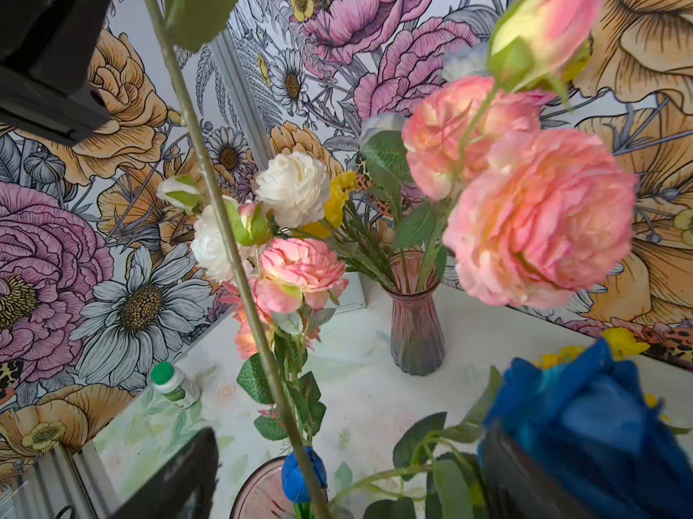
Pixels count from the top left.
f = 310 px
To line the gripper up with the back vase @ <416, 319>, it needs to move 11.0 cm right.
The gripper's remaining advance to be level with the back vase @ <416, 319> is 35.9 cm.
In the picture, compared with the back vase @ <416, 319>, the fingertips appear lower.
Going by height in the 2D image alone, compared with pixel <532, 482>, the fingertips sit higher.
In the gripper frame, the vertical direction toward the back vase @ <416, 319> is down.
